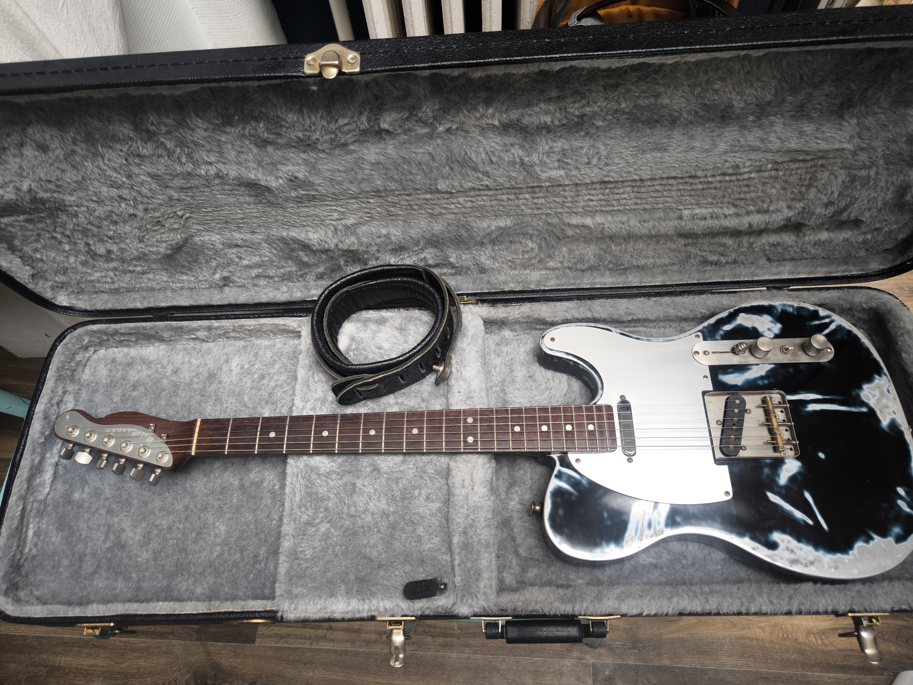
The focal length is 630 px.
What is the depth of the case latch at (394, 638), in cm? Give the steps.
Edge pixels: (396, 616), (396, 667)
Actual span ~ 5.0 cm
Span in the image = 667 - 616 = 51 px
Distance from the camera = focal length * actual span / span in the image = 630 * 5.0 / 51 = 61.8 cm
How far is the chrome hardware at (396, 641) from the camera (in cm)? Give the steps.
Edge pixels: (396, 616), (396, 667)
Actual span ~ 5.0 cm
Span in the image = 667 - 616 = 51 px
Distance from the camera = focal length * actual span / span in the image = 630 * 5.0 / 51 = 61.8 cm
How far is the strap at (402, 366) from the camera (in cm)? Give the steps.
Edge pixels: (311, 331), (459, 331)
Actual span ~ 17.7 cm
Span in the image = 459 - 311 = 148 px
Distance from the camera = focal length * actual span / span in the image = 630 * 17.7 / 148 = 75.3 cm
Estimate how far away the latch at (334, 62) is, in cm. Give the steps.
Edge pixels: (304, 66), (359, 55)
Actual span ~ 4.1 cm
Span in the image = sqrt((359 - 304)**2 + (66 - 55)**2) = 56 px
Distance from the camera = focal length * actual span / span in the image = 630 * 4.1 / 56 = 46.1 cm
